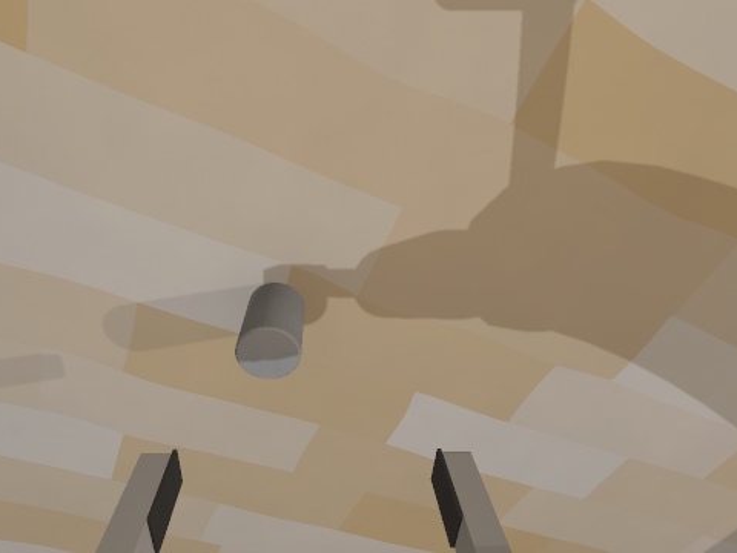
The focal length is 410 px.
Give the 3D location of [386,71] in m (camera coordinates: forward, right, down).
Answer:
(0.155, 0.006, -0.076)

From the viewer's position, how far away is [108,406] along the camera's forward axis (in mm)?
218

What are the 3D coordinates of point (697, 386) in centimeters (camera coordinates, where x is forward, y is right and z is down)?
(25.0, 18.4, 6.2)

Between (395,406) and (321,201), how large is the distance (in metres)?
0.127

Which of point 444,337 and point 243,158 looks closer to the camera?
point 243,158

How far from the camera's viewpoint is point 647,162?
183 mm

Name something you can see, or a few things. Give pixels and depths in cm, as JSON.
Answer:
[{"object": "cylinder", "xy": [272, 332], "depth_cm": 16.0}]

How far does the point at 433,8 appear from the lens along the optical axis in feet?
0.483

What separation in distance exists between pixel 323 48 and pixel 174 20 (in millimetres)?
53

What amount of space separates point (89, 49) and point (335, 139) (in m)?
0.094

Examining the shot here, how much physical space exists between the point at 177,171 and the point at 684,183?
0.703ft

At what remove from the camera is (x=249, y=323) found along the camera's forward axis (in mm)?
165

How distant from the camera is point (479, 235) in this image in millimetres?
191

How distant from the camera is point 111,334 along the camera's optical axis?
0.643 ft

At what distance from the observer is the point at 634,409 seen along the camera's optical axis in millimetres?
255

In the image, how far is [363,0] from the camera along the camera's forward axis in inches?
5.65
